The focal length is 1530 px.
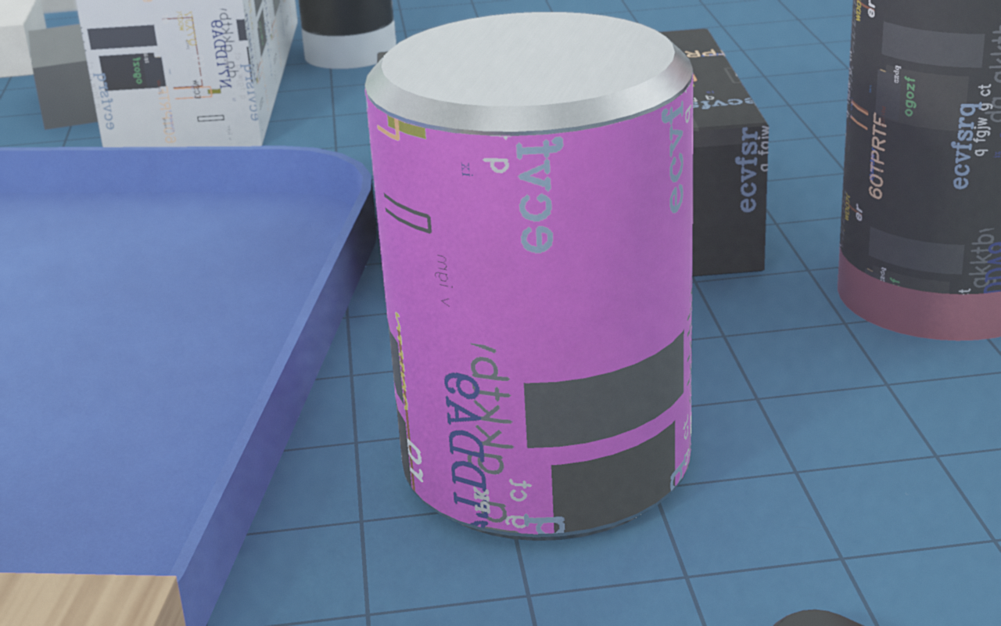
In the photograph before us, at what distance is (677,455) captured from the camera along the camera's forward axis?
0.373 metres

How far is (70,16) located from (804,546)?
1.837 ft

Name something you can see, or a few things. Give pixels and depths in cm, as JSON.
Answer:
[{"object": "block", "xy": [62, 77], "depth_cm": 63.3}]

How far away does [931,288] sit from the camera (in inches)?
17.19

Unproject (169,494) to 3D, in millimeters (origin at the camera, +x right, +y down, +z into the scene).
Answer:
(-84, 46, 388)

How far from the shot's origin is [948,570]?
0.349m

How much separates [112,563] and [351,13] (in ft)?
1.219

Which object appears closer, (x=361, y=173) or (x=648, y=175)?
(x=648, y=175)

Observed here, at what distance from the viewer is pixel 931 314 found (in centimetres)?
44.1

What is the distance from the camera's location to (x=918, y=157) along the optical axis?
0.422 metres

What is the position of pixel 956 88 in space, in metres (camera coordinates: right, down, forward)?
(0.122, -0.060, 0.408)

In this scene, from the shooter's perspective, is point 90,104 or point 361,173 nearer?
point 361,173

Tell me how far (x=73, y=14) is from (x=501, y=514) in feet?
1.726

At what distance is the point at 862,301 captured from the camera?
1.493 feet

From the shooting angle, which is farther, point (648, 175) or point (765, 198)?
point (765, 198)

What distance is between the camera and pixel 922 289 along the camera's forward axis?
0.438m

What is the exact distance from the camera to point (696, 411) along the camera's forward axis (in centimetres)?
41.5

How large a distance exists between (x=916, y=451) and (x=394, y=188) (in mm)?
154
